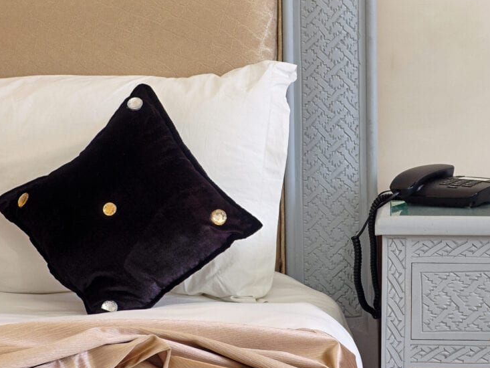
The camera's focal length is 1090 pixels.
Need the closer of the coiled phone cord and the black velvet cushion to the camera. the black velvet cushion
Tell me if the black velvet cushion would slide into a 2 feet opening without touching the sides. yes
